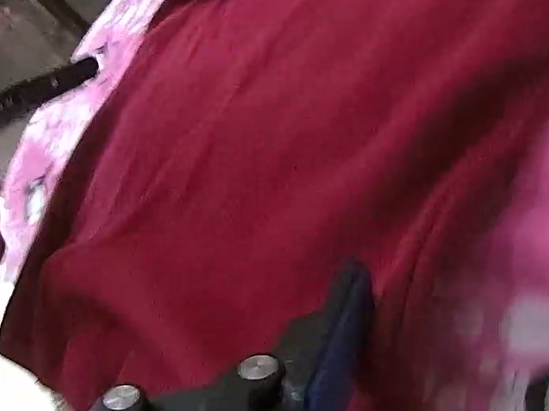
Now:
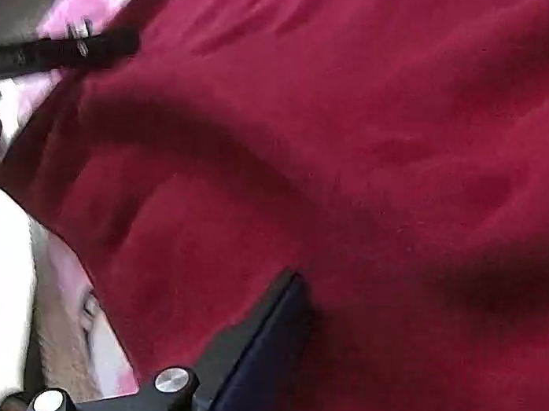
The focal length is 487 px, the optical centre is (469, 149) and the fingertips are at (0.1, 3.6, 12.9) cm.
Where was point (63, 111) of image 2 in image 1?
[40, 284]
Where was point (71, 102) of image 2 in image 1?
[43, 279]
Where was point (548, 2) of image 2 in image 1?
[378, 153]
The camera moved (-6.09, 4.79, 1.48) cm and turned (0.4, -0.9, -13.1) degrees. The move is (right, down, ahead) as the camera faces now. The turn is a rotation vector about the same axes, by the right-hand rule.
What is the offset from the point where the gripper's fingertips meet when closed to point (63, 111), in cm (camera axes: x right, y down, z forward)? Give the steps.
Same point in image 1: (40, 284)
Lens distortion: too large to triangulate
Estimated depth ≈ 19.4 cm
Right of the camera ≈ -22.0 cm
Down from the camera ≈ -2.1 cm
Offset = (right, down, depth) - fingertips = (-22.0, -2.1, 19.4) - (0.1, 3.6, 12.9) = (-22.1, -5.7, 6.5) cm
Between the fingers? no
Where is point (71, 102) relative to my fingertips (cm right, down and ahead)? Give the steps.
Same point in image 1: (43, 279)
Lens distortion: too large to triangulate
Estimated depth ≈ 19.6 cm
Right of the camera ≈ -21.4 cm
Down from the camera ≈ -2.6 cm
Offset = (right, down, depth) - fingertips = (-21.4, -2.6, 19.6) - (0.1, 3.6, 12.9) = (-21.5, -6.2, 6.7) cm
Between the fingers? no
